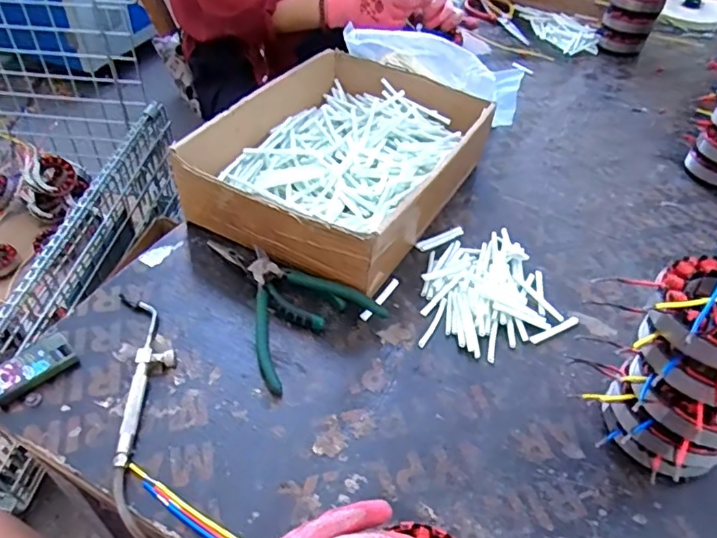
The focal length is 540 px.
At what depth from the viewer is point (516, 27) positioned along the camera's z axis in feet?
3.387

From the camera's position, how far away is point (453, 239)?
0.601m

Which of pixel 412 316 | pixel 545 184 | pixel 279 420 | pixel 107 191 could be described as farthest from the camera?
pixel 107 191

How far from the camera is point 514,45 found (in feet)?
3.271

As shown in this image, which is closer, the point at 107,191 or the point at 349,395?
the point at 349,395

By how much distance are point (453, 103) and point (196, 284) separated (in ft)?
1.280

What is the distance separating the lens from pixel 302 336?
495 millimetres

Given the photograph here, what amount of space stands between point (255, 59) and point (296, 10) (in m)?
0.119

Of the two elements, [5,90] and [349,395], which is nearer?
[349,395]

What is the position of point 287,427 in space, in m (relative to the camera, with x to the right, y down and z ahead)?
(-0.057, 0.127, 0.430)

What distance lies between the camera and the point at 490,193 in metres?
0.672

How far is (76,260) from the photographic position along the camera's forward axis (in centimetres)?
89.4

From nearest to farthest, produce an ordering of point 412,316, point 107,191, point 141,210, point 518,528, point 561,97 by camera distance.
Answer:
point 518,528 < point 412,316 < point 561,97 < point 107,191 < point 141,210

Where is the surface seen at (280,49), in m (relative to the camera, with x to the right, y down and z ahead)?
(-0.136, -0.381, 0.939)

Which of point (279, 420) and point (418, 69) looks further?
point (418, 69)

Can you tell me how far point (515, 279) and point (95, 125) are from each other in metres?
1.041

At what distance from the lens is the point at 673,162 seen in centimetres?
75.2

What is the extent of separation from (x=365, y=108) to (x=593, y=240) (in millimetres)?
323

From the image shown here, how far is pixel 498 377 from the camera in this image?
0.477 meters

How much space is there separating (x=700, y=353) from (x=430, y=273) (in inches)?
10.12

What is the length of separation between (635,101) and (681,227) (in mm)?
310

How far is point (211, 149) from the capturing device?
1.883 ft

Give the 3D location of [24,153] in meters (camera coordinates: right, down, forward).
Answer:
(-0.796, -0.274, 1.261)
